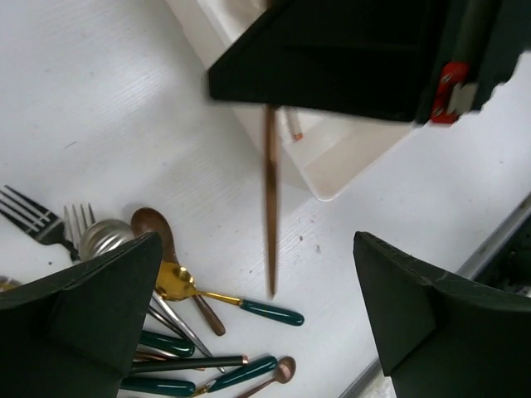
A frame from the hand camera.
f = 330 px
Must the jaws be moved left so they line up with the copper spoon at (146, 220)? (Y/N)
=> Y
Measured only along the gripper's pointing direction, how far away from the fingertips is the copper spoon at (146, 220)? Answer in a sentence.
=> The along-axis distance from the fingertips to the copper spoon at (146, 220) works out to 9.8 centimetres.
